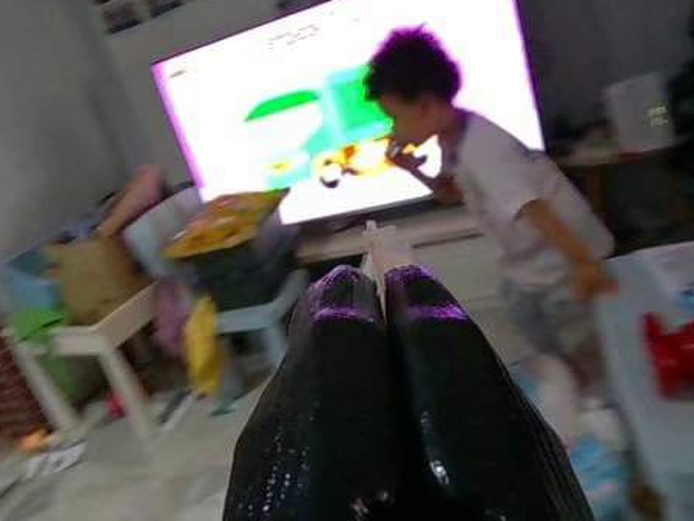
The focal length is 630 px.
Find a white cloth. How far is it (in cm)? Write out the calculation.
Pixel: (501, 176)
Edges: (478, 219), (560, 172)
Span in the image = sqrt((560 - 478)^2 + (219 - 172)^2) = 95 px
Actual span ≈ 15.9 cm
Distance = focal length * actual span / span in the image = 630 * 15.9 / 95 = 105.4 cm
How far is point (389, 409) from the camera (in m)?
0.065
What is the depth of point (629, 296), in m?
0.923
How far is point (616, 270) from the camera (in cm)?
100.1
